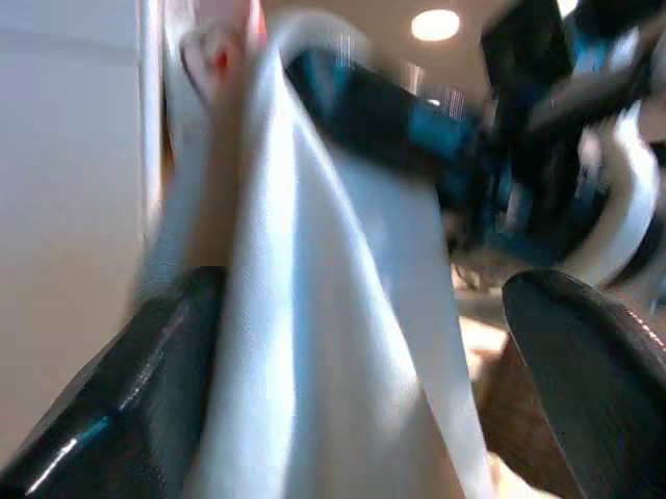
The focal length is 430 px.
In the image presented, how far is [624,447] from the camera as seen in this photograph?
0.205 ft

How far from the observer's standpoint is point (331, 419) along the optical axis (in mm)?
84

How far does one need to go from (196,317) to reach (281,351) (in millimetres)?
18

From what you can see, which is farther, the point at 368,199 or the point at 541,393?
the point at 368,199

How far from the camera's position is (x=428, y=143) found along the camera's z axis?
121 mm

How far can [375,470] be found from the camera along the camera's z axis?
3.15 inches

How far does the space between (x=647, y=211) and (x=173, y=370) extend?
13.7 cm

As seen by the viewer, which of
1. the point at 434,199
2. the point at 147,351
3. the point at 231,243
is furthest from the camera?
the point at 434,199

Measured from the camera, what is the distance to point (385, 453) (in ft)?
0.26

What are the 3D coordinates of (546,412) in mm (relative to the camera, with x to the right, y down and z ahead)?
(41, 32, 83)

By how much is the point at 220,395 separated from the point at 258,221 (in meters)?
0.03

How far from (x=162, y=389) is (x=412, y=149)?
0.09 m

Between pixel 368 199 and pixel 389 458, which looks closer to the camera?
pixel 389 458

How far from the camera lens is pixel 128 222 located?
28.6 centimetres

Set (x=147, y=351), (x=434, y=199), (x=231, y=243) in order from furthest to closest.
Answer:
(x=434, y=199)
(x=231, y=243)
(x=147, y=351)

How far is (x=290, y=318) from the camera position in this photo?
0.09m

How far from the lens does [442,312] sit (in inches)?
4.66

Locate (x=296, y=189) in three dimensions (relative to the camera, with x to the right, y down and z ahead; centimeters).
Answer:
(-0.9, -1.3, 9.4)

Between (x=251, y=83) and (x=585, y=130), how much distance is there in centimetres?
9.3

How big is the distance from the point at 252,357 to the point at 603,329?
61 millimetres

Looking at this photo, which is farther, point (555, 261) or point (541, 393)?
point (555, 261)

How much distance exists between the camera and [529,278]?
0.09 m

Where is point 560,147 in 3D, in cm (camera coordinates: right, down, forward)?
(6.6, -3.0, 12.5)
